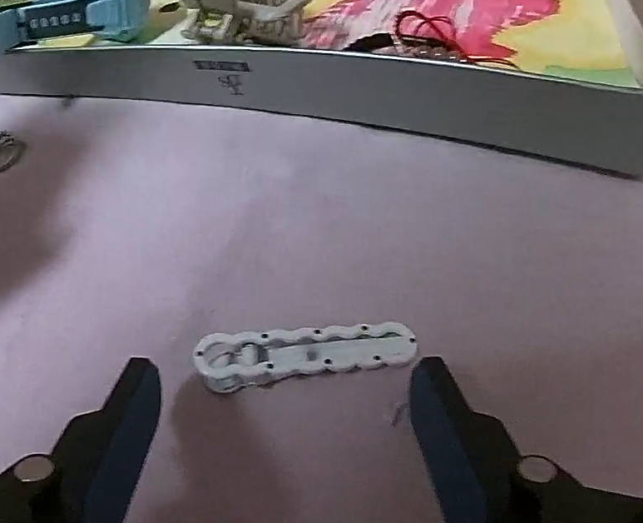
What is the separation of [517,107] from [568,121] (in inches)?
0.71

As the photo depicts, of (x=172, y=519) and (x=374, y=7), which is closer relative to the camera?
(x=172, y=519)

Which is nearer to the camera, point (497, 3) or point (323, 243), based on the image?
point (323, 243)

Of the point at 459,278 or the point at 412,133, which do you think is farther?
the point at 412,133

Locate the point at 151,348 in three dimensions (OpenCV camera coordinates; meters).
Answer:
(-0.048, 0.025, 0.140)

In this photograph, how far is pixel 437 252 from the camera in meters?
0.151

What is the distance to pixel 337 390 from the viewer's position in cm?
12.9

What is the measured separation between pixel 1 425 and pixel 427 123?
17.2cm

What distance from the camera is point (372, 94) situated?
17.1 centimetres

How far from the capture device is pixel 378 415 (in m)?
0.124

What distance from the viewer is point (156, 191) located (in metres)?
0.178

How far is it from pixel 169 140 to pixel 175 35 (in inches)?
3.68

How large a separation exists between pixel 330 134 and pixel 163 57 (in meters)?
0.073

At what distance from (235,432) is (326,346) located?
3.3cm

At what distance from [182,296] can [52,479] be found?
8.5 centimetres

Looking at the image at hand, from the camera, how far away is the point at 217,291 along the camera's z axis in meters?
0.150

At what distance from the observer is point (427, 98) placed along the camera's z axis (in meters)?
0.164

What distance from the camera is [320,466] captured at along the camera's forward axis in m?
0.117

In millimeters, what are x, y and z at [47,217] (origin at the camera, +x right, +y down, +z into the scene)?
(-105, -16, 177)

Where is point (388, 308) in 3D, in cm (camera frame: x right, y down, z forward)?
(1.9, 1.3, 14.2)

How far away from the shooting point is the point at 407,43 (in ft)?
0.695

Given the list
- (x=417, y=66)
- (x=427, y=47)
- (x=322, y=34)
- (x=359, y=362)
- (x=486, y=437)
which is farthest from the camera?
(x=322, y=34)

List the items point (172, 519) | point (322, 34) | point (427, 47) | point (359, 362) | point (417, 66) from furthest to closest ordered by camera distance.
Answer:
point (322, 34) > point (427, 47) > point (417, 66) > point (359, 362) > point (172, 519)
